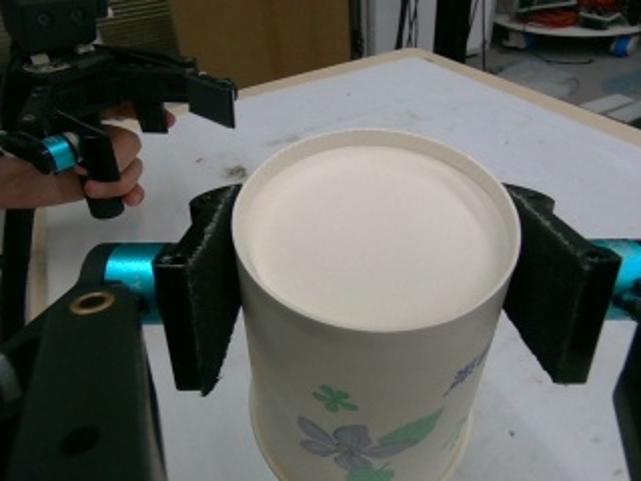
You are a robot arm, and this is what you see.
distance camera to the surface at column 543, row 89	209.5 cm
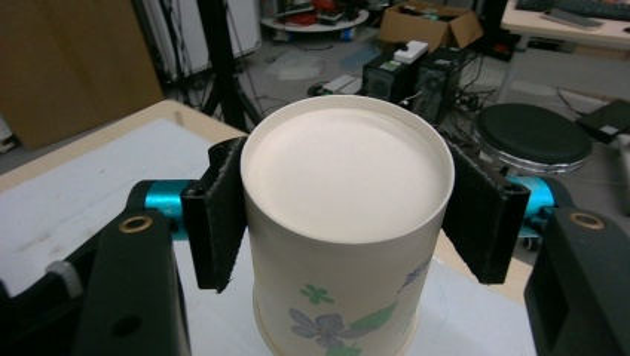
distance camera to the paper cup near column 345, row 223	7.7 cm
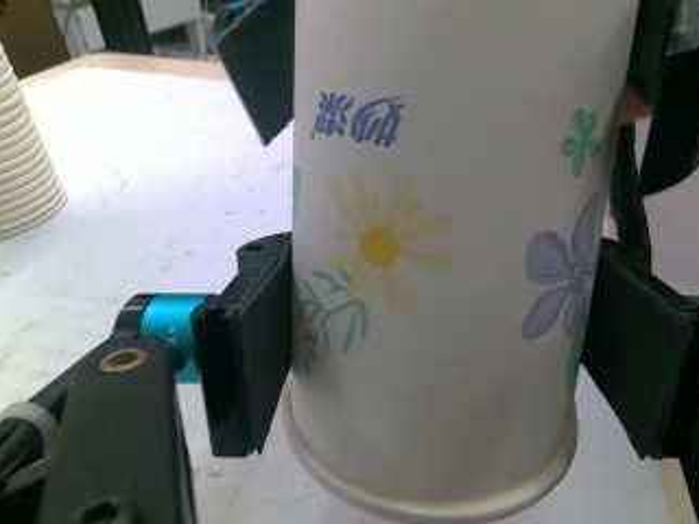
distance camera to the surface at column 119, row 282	24.8 cm
